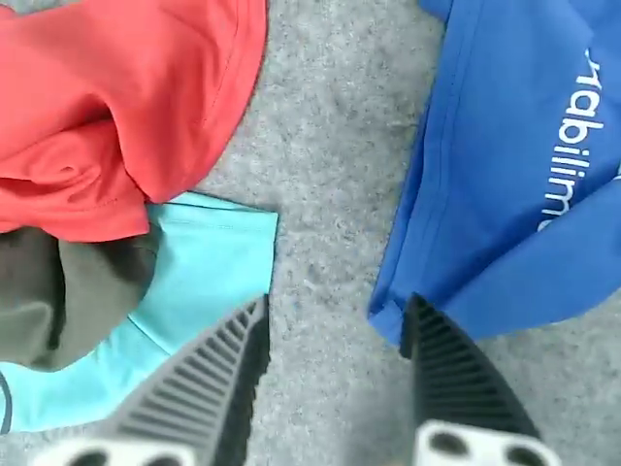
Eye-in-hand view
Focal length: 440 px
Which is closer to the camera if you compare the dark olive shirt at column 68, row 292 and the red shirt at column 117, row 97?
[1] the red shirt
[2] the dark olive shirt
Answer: 1
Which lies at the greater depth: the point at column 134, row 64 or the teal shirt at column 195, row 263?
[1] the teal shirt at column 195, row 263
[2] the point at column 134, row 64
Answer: 1
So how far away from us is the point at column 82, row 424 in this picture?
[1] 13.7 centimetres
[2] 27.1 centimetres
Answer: 2
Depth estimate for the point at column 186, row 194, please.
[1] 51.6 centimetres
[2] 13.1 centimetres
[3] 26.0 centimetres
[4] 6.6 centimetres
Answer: 3
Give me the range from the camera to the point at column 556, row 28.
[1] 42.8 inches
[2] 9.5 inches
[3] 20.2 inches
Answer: 2
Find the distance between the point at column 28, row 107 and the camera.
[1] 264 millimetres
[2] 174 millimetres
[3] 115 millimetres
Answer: 2
